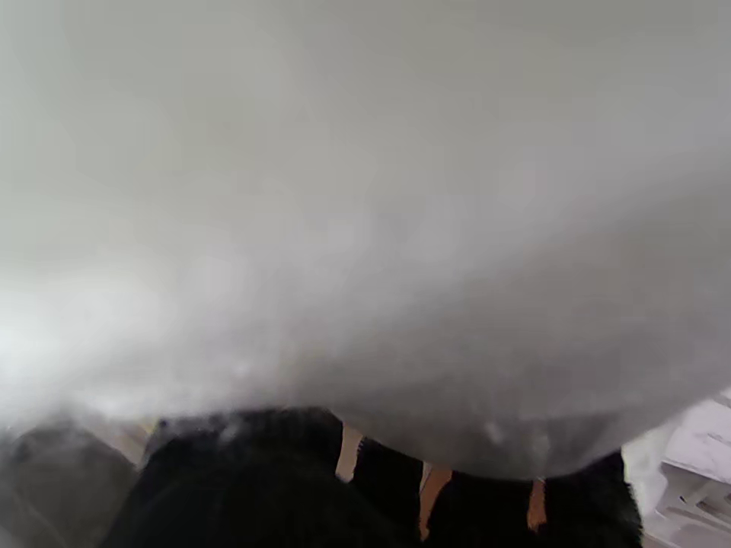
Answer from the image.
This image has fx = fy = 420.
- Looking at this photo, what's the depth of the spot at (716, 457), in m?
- 0.305 m.
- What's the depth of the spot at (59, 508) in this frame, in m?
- 0.722 m.
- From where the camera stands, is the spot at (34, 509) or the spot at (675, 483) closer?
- The spot at (675, 483).
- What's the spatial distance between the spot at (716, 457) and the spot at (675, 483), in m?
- 0.118 m.
